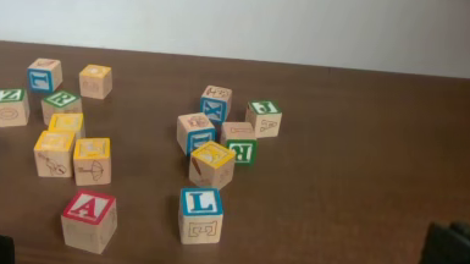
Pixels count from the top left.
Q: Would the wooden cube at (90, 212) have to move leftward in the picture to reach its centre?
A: no
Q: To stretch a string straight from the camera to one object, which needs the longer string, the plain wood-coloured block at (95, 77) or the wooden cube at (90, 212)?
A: the plain wood-coloured block
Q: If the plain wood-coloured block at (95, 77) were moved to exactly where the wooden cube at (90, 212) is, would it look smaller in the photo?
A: no
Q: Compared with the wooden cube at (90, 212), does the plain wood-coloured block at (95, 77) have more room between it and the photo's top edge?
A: no
